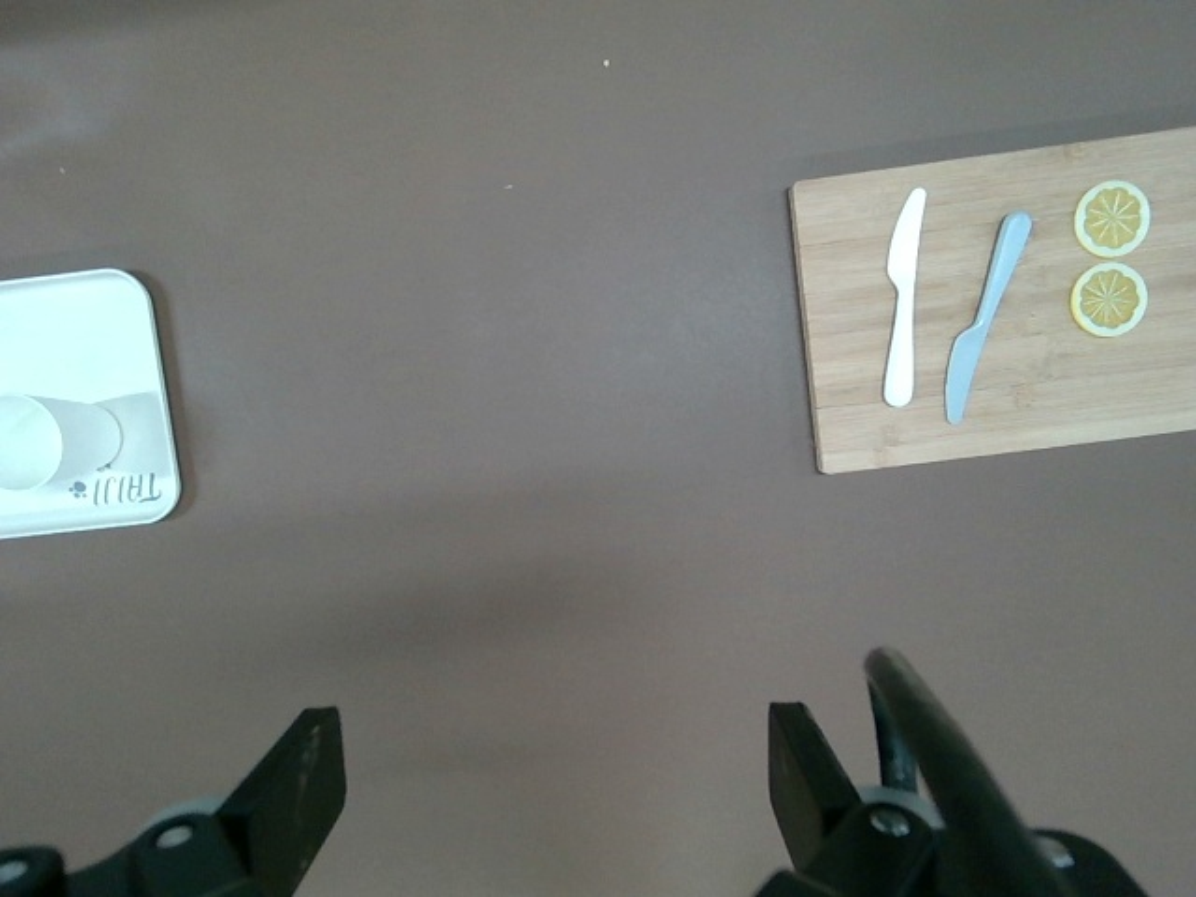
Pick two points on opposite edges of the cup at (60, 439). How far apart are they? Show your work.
Real span ≈ 6.2 cm
Edges: (60, 400), (60, 479)
Apparent span = 479 − 400 = 79 px
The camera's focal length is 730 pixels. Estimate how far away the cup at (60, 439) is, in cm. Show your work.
Depth = focal length × real span ÷ apparent span = 730 × 6.2 ÷ 79 = 57.3 cm
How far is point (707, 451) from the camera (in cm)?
61.2
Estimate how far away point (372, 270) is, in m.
0.609
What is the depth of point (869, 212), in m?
0.581
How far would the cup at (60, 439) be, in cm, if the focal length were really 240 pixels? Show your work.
Depth = focal length × real span ÷ apparent span = 240 × 6.2 ÷ 79 = 18.8 cm
